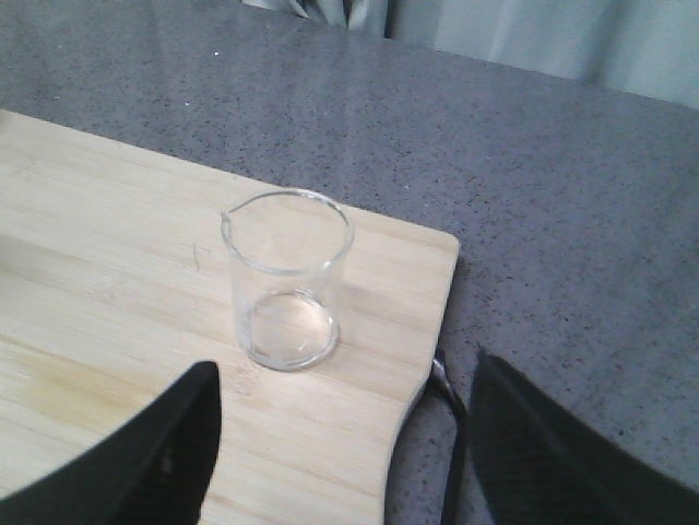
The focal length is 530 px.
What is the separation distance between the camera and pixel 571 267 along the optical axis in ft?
1.050

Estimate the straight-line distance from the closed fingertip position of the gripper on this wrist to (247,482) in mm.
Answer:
91

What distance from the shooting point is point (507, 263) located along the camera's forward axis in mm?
317

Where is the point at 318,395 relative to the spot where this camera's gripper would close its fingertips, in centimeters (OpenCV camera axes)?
(-1.5, 2.6, 9.7)

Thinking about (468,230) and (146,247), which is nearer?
(146,247)

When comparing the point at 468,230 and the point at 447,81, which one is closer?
the point at 468,230

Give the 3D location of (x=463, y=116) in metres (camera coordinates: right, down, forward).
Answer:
(0.093, -0.113, 0.453)

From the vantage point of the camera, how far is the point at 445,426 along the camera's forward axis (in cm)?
23.0

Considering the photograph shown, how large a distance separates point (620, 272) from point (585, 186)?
3.60 inches

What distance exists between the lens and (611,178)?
0.402m

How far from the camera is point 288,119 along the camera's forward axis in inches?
16.42

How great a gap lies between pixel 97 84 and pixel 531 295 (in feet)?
1.181

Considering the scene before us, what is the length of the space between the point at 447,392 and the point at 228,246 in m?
0.115

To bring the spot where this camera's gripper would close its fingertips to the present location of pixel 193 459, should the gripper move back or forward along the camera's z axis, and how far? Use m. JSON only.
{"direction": "back", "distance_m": 0.025}

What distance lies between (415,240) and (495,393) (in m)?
0.197

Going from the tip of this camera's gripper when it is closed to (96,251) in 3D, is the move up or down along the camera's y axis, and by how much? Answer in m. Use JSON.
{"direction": "up", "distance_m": 0.032}

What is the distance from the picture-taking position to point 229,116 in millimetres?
410

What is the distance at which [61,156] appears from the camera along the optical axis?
0.316 m

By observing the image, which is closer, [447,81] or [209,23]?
[447,81]

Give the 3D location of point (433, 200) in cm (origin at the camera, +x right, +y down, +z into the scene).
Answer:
(5.3, -3.3, 35.6)

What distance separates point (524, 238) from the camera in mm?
336

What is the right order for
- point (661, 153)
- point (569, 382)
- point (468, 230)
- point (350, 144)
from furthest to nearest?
point (661, 153) > point (350, 144) > point (468, 230) > point (569, 382)

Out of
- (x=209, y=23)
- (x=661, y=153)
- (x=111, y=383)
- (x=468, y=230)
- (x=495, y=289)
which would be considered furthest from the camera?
(x=209, y=23)

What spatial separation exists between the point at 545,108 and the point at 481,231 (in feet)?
0.674

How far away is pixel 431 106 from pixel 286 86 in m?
0.126

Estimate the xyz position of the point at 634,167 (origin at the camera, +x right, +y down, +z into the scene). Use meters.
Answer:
(0.218, -0.064, 0.418)

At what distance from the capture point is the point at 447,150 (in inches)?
16.11
